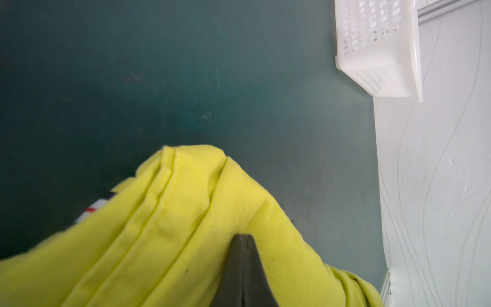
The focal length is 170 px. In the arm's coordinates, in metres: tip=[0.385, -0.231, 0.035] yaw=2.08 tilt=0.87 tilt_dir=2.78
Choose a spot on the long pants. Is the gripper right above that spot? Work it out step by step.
Long pants: pixel (172, 226)
Where the gripper would land: (213, 230)
Gap right in the picture ≈ -0.036 m
Gap up in the picture ≈ 0.018 m
Picture right, in the arm's axes = (cos(yaw), sin(yaw)) = (cos(2.08), sin(2.08)) = (-0.487, 0.873)
Picture up, in the arm's axes = (-sin(yaw), cos(yaw)) = (-0.873, -0.487)
Move = gap right × picture right + gap up × picture up = -0.036 × (-0.487, 0.873) + 0.018 × (-0.873, -0.487) = (0.002, -0.040) m
New position = tip + move = (0.385, -0.231) + (0.002, -0.040) = (0.387, -0.271) m
Distance to move = √(0.002² + (-0.040)²) = 0.040 m
Lined up (within 0.02 m)? 0.040 ≥ 0.02, so no
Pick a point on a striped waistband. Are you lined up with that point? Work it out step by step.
Striped waistband: pixel (96, 207)
Where the gripper would land: (213, 230)
Gap right in the picture ≈ -0.061 m
Gap up in the picture ≈ 0.027 m
Picture right, in the arm's axes = (cos(yaw), sin(yaw)) = (cos(2.08), sin(2.08)) = (-0.487, 0.873)
Picture up, in the arm's axes = (-sin(yaw), cos(yaw)) = (-0.873, -0.487)
Move = gap right × picture right + gap up × picture up = -0.061 × (-0.487, 0.873) + 0.027 × (-0.873, -0.487) = (0.006, -0.066) m
New position = tip + move = (0.385, -0.231) + (0.006, -0.066) = (0.391, -0.297) m
Distance to move = √(0.006² + (-0.066)²) = 0.066 m
Lined up (within 0.02 m)? 0.066 ≥ 0.02, so no
